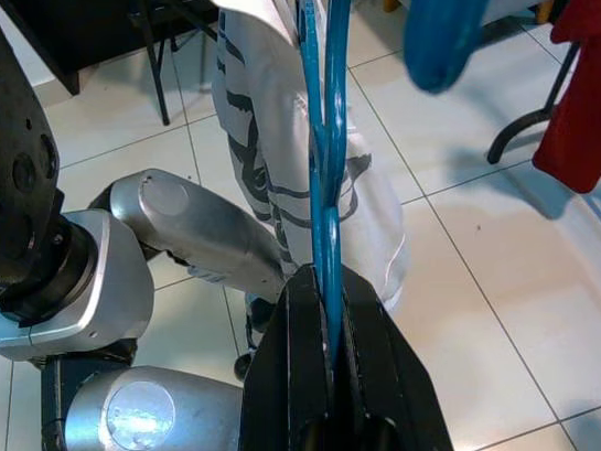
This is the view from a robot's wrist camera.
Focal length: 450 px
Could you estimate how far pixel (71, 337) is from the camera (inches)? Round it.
Pixel (71, 337) sits 13 inches from the camera.

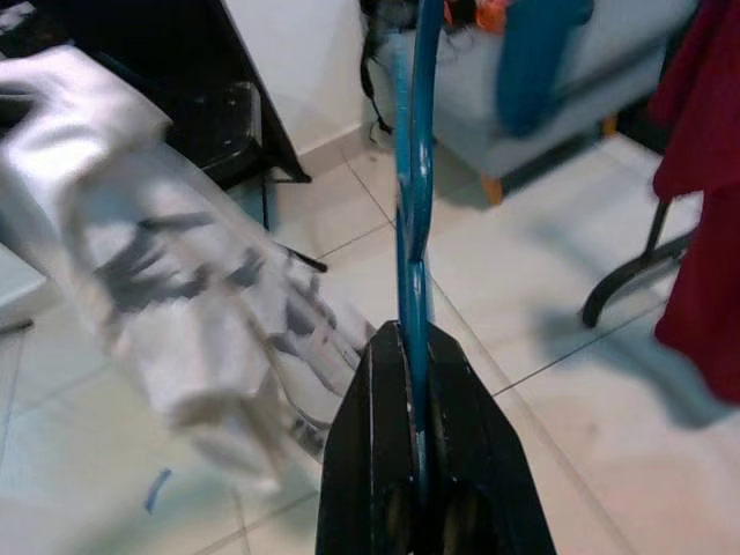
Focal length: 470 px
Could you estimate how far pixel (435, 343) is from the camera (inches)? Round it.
Pixel (435, 343) sits 3 inches from the camera.

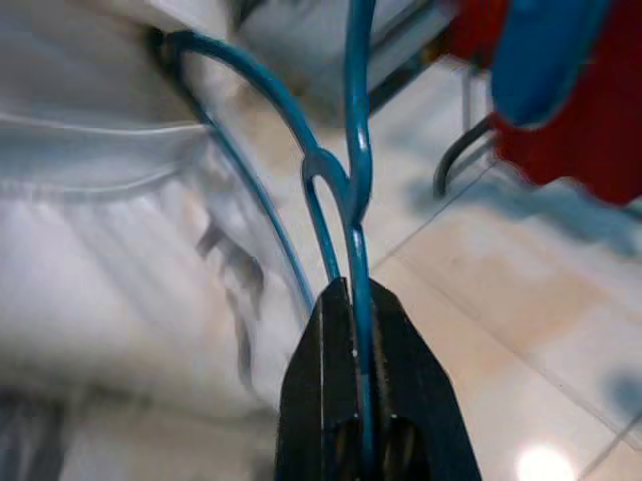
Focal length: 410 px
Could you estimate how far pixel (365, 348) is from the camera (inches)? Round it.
Pixel (365, 348) sits 3 inches from the camera.

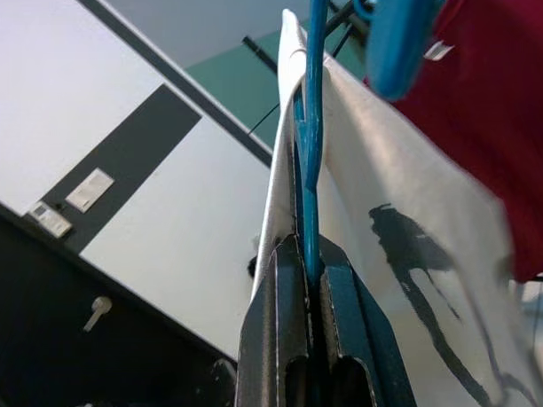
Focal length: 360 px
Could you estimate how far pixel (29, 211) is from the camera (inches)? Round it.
Pixel (29, 211) sits 45 inches from the camera.

